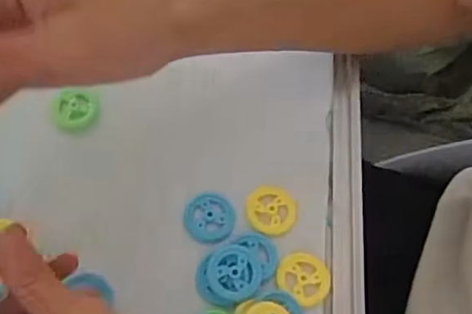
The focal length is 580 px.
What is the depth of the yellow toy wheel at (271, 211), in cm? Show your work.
Edges: (244, 211), (297, 211)
True size: about 3.1 cm
Size in the image = 297 - 244 = 53 px
Distance from the camera = focal length * true size / size in the image = 580 * 3.1 / 53 = 33.9 cm
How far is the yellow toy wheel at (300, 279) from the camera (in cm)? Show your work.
Edges: (304, 252), (304, 307)
True size: about 3.1 cm
Size in the image = 307 - 252 = 55 px
Distance from the camera = focal length * true size / size in the image = 580 * 3.1 / 55 = 32.7 cm
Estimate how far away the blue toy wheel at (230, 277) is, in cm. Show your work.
Edges: (233, 244), (233, 303)
True size: about 3.2 cm
Size in the image = 303 - 244 = 59 px
Distance from the camera = focal length * true size / size in the image = 580 * 3.2 / 59 = 31.5 cm
